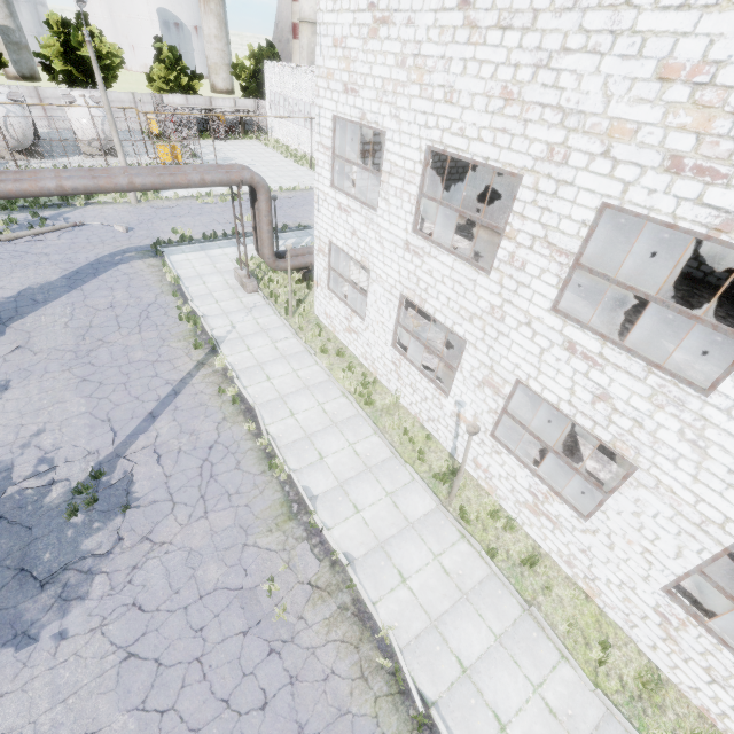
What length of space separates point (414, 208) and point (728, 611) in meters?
12.3

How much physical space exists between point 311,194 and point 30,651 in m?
31.8

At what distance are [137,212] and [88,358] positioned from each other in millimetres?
15755

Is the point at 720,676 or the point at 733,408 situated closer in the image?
the point at 733,408

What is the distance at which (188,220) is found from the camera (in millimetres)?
24266

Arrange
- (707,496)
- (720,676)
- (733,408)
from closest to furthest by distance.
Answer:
1. (733,408)
2. (707,496)
3. (720,676)

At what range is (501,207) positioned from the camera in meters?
17.1

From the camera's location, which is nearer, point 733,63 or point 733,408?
point 733,63

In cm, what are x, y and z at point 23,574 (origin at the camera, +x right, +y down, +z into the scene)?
(-749, 452, 801)

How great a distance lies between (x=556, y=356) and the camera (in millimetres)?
7672

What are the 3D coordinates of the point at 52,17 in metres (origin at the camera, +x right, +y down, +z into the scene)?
(-33.27, -36.90, 38.78)

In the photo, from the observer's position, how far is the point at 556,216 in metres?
6.83

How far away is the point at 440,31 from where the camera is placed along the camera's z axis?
25.1 feet

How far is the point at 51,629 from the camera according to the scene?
7336 millimetres

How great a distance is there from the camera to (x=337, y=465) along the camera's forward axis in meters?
10.9

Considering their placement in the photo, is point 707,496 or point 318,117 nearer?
point 707,496

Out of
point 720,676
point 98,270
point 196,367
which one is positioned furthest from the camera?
point 98,270

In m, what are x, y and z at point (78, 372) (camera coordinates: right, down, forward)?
(-10.05, 0.18, 12.79)

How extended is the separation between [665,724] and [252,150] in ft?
167

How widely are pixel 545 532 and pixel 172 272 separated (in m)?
18.6

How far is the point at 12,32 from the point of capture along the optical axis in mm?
62812

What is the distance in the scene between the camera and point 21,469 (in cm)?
980

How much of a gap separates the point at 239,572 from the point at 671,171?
11.0m
